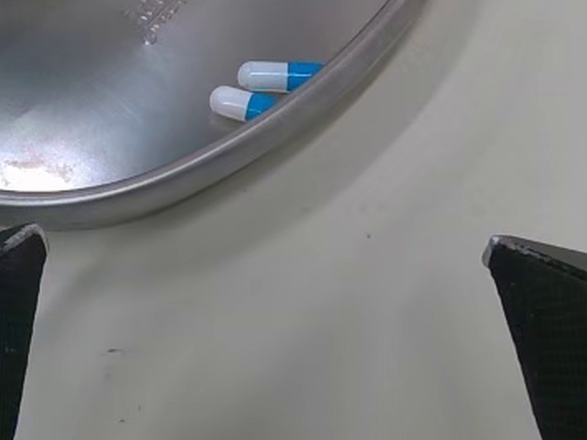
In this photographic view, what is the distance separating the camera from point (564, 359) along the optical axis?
0.282 feet

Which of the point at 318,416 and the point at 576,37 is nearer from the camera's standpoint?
the point at 318,416

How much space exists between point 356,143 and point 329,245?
0.03m

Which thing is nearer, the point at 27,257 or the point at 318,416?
the point at 27,257

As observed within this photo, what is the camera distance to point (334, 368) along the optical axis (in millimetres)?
136

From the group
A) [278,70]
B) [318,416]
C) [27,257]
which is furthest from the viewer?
[278,70]

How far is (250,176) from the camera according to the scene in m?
0.15

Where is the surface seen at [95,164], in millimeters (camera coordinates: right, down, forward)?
(-48, -13, 151)

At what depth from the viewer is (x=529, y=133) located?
0.540 ft

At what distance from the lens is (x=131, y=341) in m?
0.14

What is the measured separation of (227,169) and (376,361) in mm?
50

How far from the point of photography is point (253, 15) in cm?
17.4

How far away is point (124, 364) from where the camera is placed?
134 millimetres

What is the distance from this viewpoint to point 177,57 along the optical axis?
0.547 feet

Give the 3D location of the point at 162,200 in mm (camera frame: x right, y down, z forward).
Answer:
(-27, -4, 129)

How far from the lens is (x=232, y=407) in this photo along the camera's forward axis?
0.431ft

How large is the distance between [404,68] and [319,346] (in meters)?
0.08

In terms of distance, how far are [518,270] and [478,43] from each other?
95mm

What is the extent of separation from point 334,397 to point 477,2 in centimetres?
11.6

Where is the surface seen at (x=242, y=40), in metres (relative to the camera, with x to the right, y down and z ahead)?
(-0.014, -0.047, 0.170)

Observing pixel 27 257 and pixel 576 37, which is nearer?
pixel 27 257

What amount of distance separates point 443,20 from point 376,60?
45 millimetres

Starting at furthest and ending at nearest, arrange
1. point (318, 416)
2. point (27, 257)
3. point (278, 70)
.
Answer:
point (278, 70) → point (318, 416) → point (27, 257)
